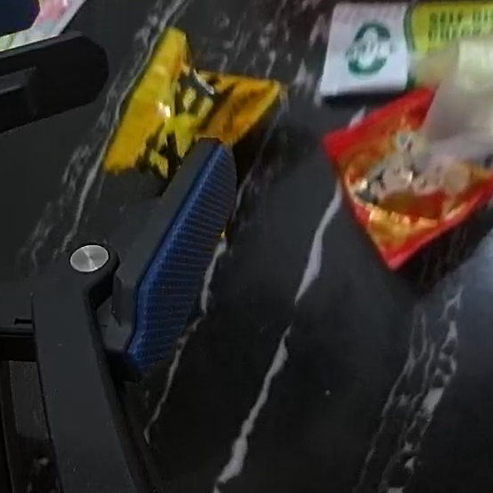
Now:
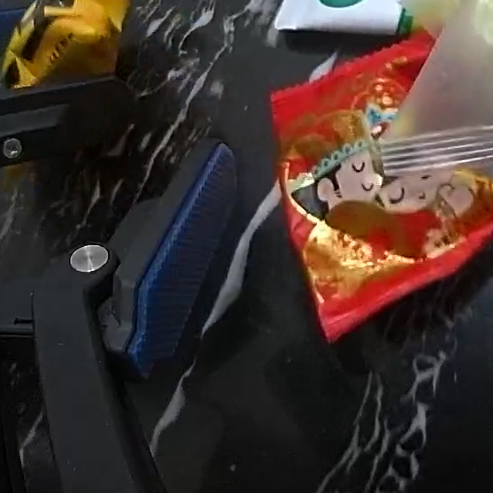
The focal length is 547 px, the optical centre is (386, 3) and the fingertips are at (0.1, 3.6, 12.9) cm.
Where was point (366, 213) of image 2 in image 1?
[404, 197]
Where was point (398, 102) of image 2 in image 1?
[416, 129]
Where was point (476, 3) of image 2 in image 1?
[458, 67]
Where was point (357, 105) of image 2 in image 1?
[390, 134]
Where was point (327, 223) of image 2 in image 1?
[379, 207]
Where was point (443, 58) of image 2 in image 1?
[441, 102]
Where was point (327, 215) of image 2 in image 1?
[379, 203]
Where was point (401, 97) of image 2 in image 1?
[417, 127]
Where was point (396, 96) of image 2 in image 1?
[414, 126]
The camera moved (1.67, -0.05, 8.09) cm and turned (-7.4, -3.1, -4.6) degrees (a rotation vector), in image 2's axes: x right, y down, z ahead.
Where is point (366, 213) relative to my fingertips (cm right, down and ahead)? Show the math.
Match in image 1: (404, 197)
Lens distortion: large, but it has little effect on this depth
With the camera's turn undone = (404, 197) rotated by (7.4, 3.1, 4.6) degrees = (420, 123)
Disparity in y = 123 - 213 = -90 px
Pixels from centre = 123 - 3 = 120 px
Depth = (focal length · move down - pixels from centre · move ahead) / disparity = (547 · (-0.05) - 120 · 8.09) / (-90) = (-27.35 - 970.8) / (-90) = -998.15 / (-90) = 11.1 cm
Right of the camera ≈ -0.4 cm
Down from the camera ≈ 4.5 cm
Offset = (right, down, depth) - fingertips = (-0.4, 4.5, 11.1) - (0.1, 3.6, 12.9) = (-0.5, 0.9, -1.8) cm
Would closing now pinch that exact spot? yes
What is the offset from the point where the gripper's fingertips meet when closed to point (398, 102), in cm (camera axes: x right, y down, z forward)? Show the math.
Match in image 1: (416, 129)
Lens distortion: small
With the camera's turn undone = (416, 129) rotated by (7.4, 3.1, 4.6) degrees = (438, 60)
Disparity in y = 60 - 102 = -42 px
Pixels from centre = 60 - 3 = 57 px
Depth = (focal length · move down - pixels from centre · move ahead) / disparity = (547 · (-0.05) - 57 · 8.09) / (-42) = (-27.35 - 461.13) / (-42) = -488.48 / (-42) = 11.6 cm
Right of the camera = (x - centre x) · depth / focal length = (398 - 386) · 11.6 / 547 = 0.3 cm
Down from the camera = (y - centre y) · depth / focal length = (102 - 3) · 11.6 / 547 = 2.1 cm
Offset = (right, down, depth) - fingertips = (0.3, 2.1, 11.6) - (0.1, 3.6, 12.9) = (0.2, -1.5, -1.3) cm
Would closing now pinch that exact spot? no
